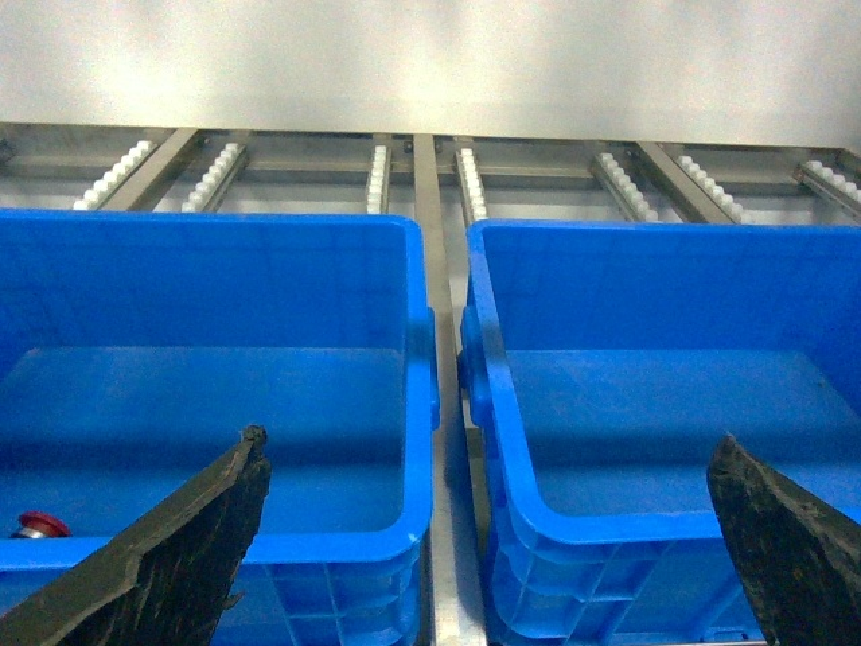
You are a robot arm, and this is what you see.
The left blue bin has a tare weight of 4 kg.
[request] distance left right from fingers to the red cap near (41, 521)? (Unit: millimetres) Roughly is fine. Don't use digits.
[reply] Three hundred seven millimetres to the left.
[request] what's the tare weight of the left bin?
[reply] 4 kg
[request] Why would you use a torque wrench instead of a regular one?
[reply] It lets you tighten a fastener to a set torque so you don't over- or under-tighten it.
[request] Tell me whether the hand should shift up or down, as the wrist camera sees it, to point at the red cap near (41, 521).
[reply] Down.
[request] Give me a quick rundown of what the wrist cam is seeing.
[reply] Two blue plastic bins sit side by side on a metal frame with rows of white rollers behind them. Two dark, textured gripper fingers reach in from the bottom of the view. A plain pale surface fills the top.
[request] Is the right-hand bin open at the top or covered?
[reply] It's open at the top, with no lid on it.
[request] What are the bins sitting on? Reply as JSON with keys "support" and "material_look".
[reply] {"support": "rack or frame with rows of small white rollers", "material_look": "bare metal"}
